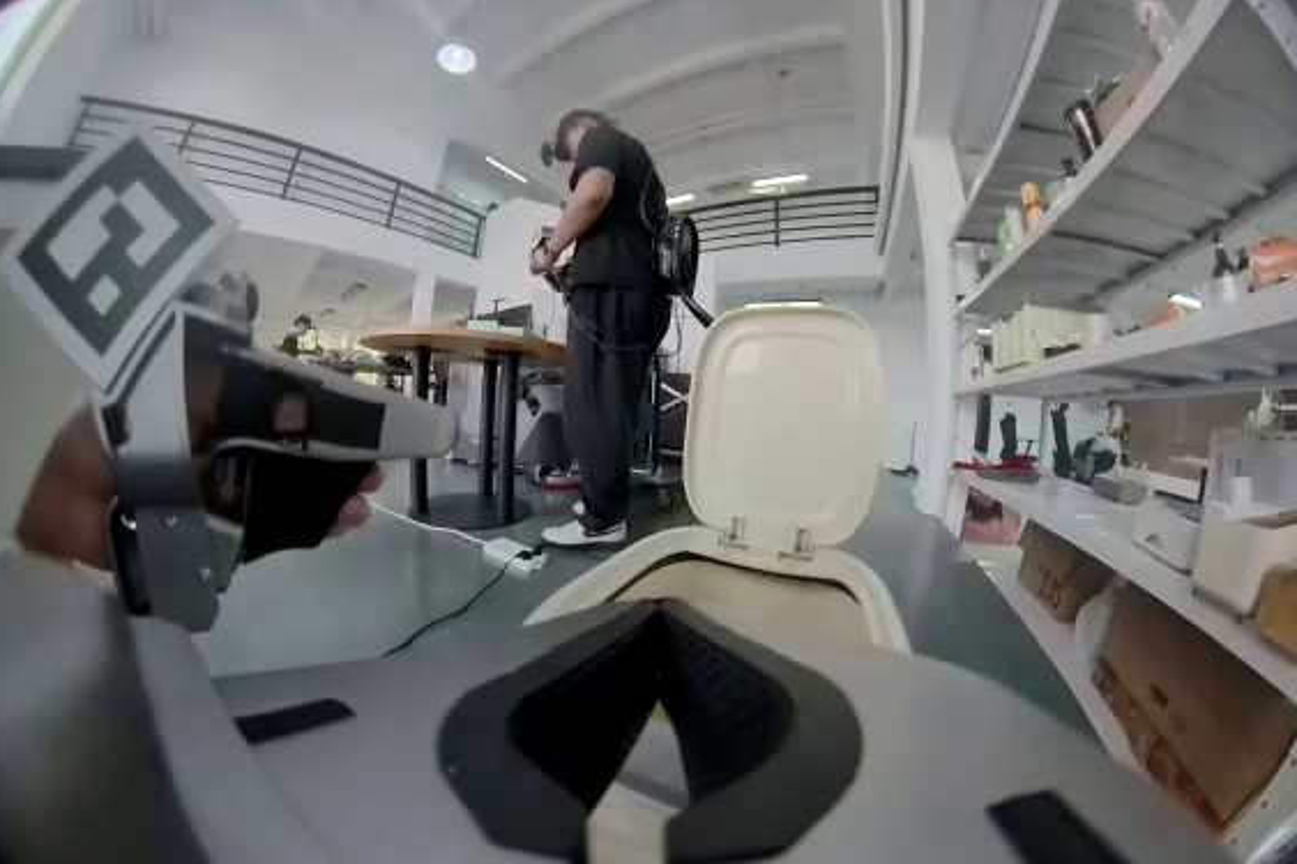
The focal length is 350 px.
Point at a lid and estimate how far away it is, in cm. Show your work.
Pixel: (782, 418)
Edge pixels: (688, 425), (876, 431)
Span in pixels = √((876 − 688)² + (431 − 425)²) = 188 px
Actual span ≈ 18.5 cm
Depth = focal length × actual span ÷ span in pixels = 350 × 18.5 ÷ 188 = 34.4 cm
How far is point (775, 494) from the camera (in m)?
0.331
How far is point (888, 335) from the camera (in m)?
3.982
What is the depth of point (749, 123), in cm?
445.0
